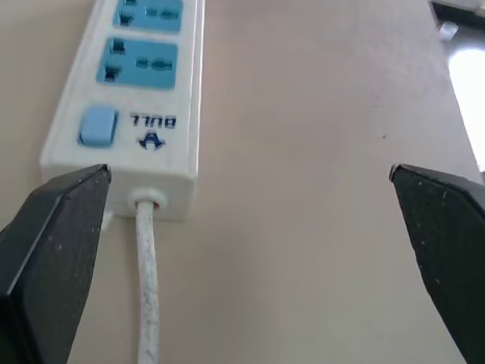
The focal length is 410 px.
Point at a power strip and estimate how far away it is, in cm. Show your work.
Position in the image: (127, 116)
Edge pixels: (71, 71), (199, 90)
Span in the image = √((199 - 71)² + (90 - 71)²) = 129 px
Real span ≈ 5.4 cm
Distance = focal length · real span / span in the image = 410 · 5.4 / 129 = 17.2 cm
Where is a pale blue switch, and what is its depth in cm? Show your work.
Position in the image: (99, 119)
Edge pixels: (82, 123), (115, 128)
Span in the image = √((115 - 82)² + (128 - 123)²) = 33 px
Real span ≈ 1.2 cm
Distance = focal length · real span / span in the image = 410 · 1.2 / 33 = 14.9 cm
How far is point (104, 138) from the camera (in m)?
0.15
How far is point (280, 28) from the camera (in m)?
0.27
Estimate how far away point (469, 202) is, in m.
0.07
